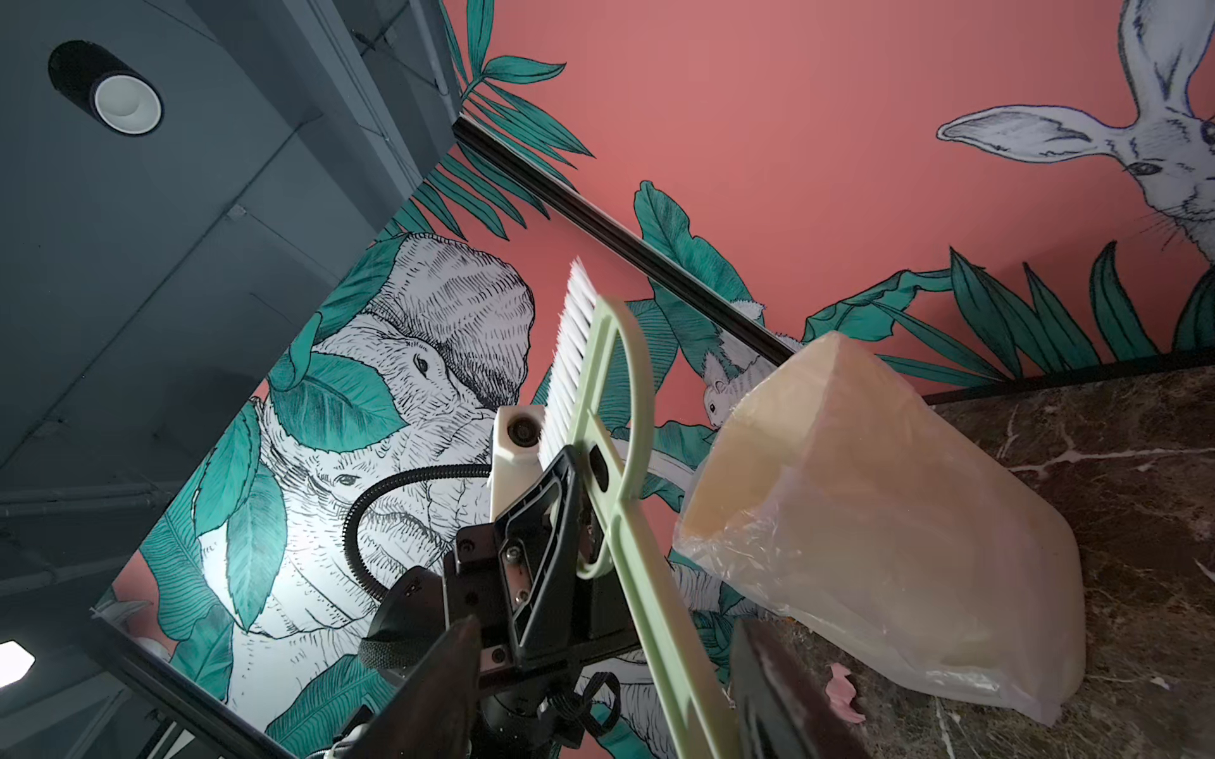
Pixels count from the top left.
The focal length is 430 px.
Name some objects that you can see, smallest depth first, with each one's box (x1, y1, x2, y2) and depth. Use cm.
white plastic bag: [675, 333, 1085, 725]; 28.2 cm
pink paper scrap: [825, 662, 866, 724]; 49.1 cm

